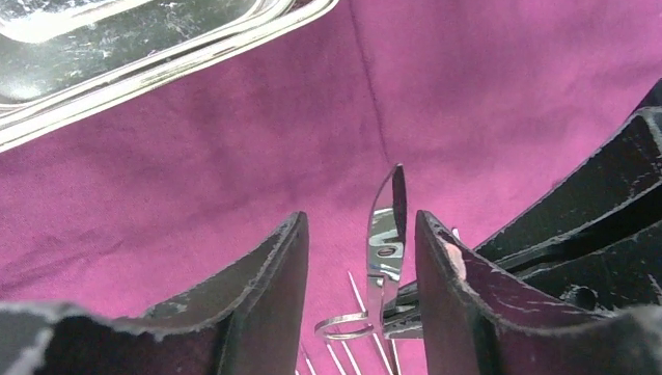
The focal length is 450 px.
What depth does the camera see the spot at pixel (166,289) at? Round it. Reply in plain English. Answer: In this image, the depth of the spot at pixel (166,289) is roughly 24 cm.
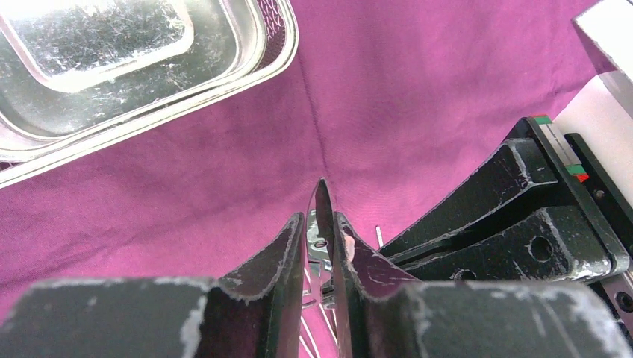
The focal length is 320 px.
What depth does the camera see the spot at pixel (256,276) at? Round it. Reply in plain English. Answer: In this image, the depth of the spot at pixel (256,276) is roughly 8 cm.
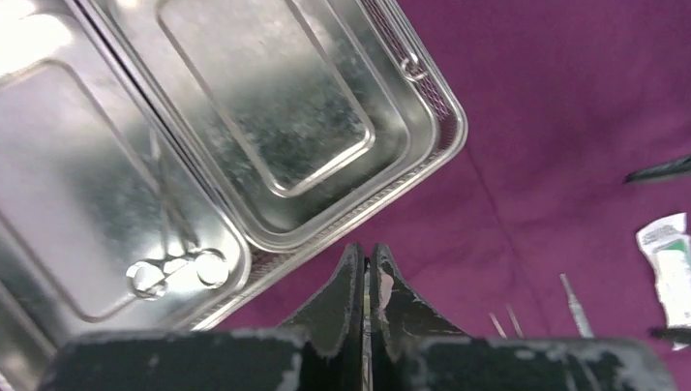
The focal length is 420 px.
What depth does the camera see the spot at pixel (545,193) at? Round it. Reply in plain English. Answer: In this image, the depth of the spot at pixel (545,193) is roughly 37 cm.
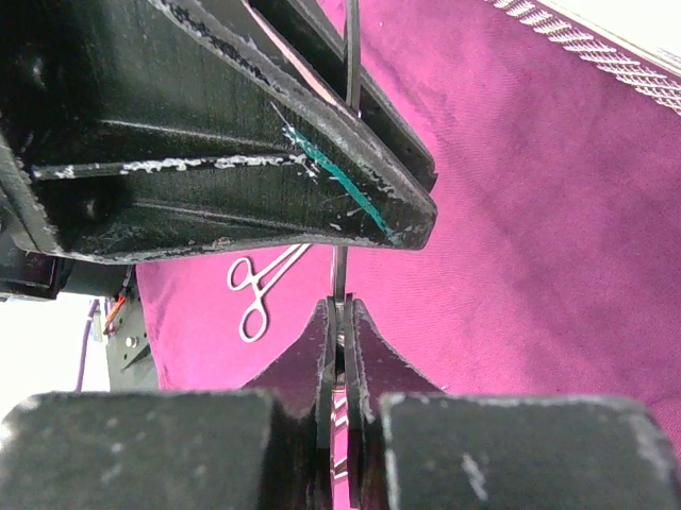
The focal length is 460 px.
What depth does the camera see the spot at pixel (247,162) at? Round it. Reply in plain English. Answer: In this image, the depth of the spot at pixel (247,162) is roughly 9 cm.
